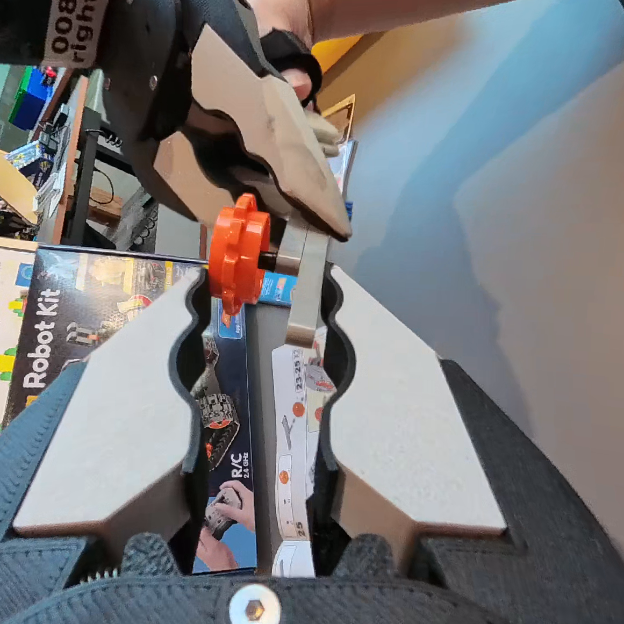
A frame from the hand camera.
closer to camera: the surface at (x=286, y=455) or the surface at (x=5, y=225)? The surface at (x=286, y=455)
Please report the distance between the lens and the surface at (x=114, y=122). ~21.0 centimetres
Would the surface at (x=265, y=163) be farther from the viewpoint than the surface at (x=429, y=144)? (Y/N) N
